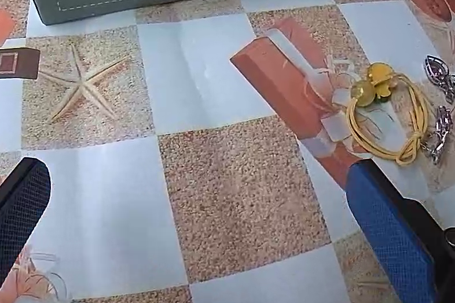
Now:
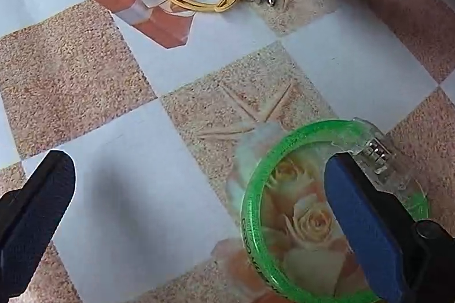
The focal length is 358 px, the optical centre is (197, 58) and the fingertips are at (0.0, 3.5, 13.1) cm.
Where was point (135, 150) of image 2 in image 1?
[304, 289]
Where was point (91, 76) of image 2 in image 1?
[273, 207]
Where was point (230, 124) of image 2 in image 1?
[383, 275]
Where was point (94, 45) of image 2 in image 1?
[279, 173]
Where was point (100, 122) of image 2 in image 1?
[276, 258]
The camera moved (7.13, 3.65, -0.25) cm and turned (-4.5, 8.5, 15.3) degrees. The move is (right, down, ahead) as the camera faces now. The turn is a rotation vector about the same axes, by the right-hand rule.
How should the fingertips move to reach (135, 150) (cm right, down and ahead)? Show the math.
In image 1: (304, 289)
Lens distortion: too large to triangulate
Depth: about 13.4 cm
Right of the camera: about -2.4 cm
Down from the camera: about 3.6 cm
Offset = (right, down, depth) - fingertips = (-2.4, 3.6, 13.4) - (0.0, 3.5, 13.1) = (-2.4, 0.1, 0.3) cm
Between the fingers? maybe
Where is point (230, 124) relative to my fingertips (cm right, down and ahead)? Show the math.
In image 1: (383, 275)
Lens distortion: too large to triangulate
Depth: about 14.2 cm
Right of the camera = (x - centre x) * depth / focal length = (230 - 197) * 14.2 / 358 = 1.3 cm
Down from the camera = (y - centre y) * depth / focal length = (124 - 58) * 14.2 / 358 = 2.6 cm
Offset = (right, down, depth) - fingertips = (1.3, 2.6, 14.2) - (0.0, 3.5, 13.1) = (1.3, -0.9, 1.1) cm
Between the fingers? maybe
